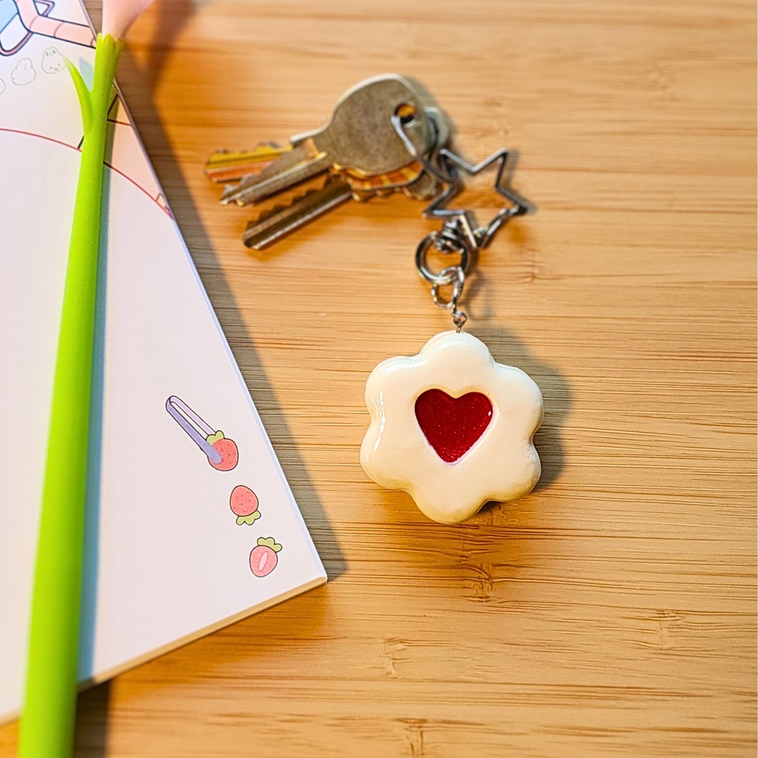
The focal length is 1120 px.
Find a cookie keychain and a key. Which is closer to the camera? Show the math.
Cookie keychain: at (454, 374), depth: about 24.0 cm
Key: at (347, 141), depth: about 27.1 cm
Depths: 24.0 < 27.1
Closer to the camera: cookie keychain
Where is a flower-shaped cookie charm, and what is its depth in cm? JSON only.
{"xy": [452, 428], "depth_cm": 24.1}
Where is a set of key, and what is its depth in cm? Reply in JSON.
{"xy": [337, 160], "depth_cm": 27.0}
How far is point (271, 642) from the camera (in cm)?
23.3
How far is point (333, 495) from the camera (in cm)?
24.5
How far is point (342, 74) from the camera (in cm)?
28.5
